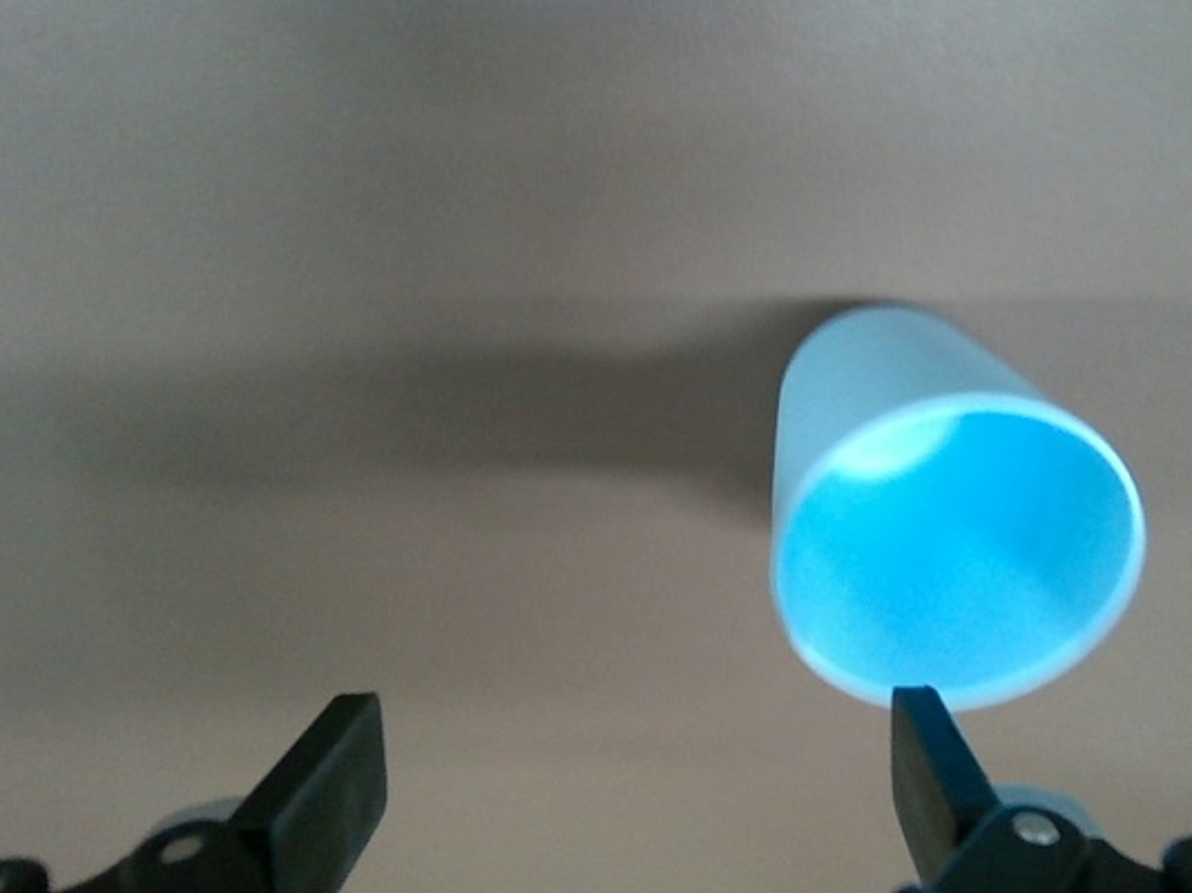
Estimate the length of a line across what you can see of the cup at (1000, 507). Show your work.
Physical size ≈ 8.1 cm
Endpoints: (773, 507), (1141, 507)
Size in the image = 1141 - 773 = 368 px
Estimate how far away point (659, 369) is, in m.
0.26
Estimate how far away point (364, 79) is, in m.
0.22
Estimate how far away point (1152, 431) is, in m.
0.26
